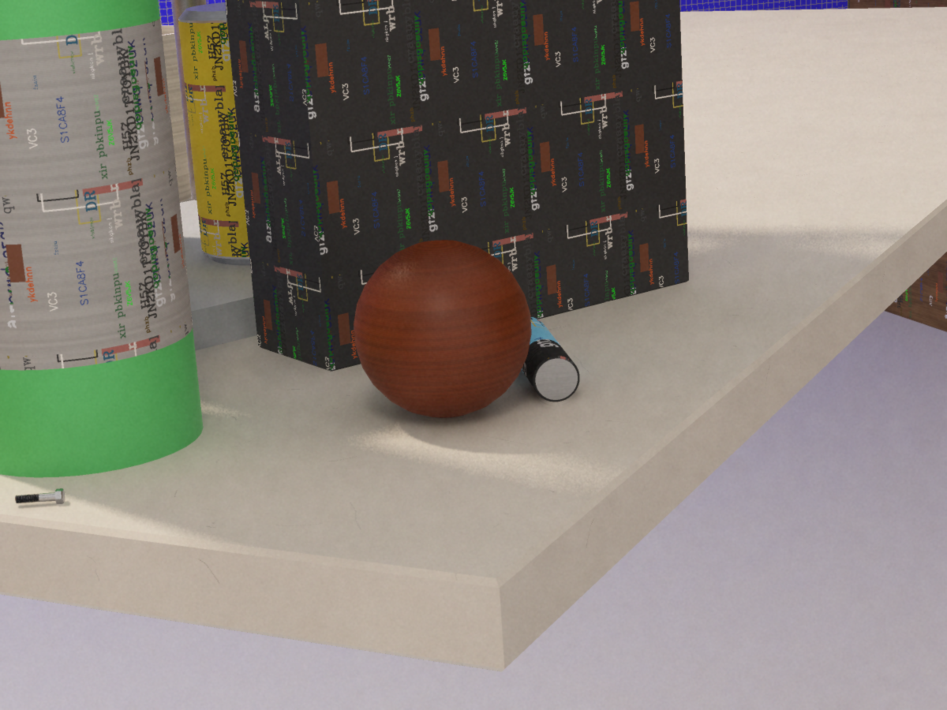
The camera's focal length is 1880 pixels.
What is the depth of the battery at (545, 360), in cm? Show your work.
Real size ≈ 1.8 cm
Edges: (526, 376), (562, 347)
Size in pixels = √((562 - 526)² + (376 - 347)²) = 46 px
Depth = focal length · real size / size in pixels = 1880 · 1.8 / 46 = 73.6 cm
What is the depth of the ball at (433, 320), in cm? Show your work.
Real size ≈ 6.6 cm
Edges: (379, 266), (505, 391)
Size in pixels = √((505 - 379)² + (391 - 266)²) = 177 px
Depth = focal length · real size / size in pixels = 1880 · 6.6 / 177 = 70.1 cm
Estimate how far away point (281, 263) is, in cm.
79.8
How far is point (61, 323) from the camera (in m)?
0.66
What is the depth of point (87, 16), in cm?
63.8
